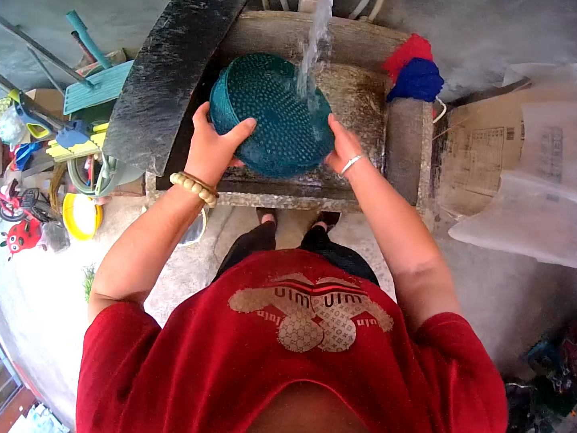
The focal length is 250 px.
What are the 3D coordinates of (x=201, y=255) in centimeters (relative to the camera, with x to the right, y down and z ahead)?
(-47.4, 20.9, 127.8)

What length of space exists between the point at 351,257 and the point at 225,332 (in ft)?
3.778

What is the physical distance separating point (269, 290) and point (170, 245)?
0.480 ft

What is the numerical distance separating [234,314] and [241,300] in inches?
0.92

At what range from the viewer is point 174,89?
0.422m

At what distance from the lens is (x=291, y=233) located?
1251mm

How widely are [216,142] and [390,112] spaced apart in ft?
1.765

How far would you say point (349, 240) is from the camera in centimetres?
124.9

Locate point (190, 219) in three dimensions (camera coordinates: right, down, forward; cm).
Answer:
(-12.7, 0.4, 30.3)

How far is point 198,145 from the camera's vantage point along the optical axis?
0.291 metres

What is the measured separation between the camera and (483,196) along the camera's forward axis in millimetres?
820

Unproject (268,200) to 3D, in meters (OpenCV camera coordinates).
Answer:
(-0.040, -0.031, 0.484)

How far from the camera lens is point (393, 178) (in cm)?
62.6

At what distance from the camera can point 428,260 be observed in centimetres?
32.8

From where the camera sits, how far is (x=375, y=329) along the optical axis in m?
0.206

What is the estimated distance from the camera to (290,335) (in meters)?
0.218
